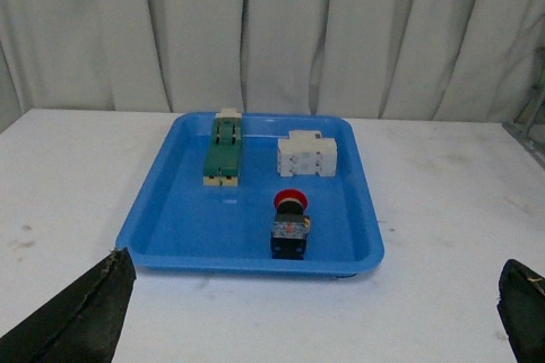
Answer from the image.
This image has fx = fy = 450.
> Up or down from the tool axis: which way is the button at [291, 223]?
To aim directly at the button at [291, 223], the end effector must shift, in its own frame, down.
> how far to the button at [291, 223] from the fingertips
The straight-line distance between the gripper tips and the button at [291, 223] is 0.365 metres.
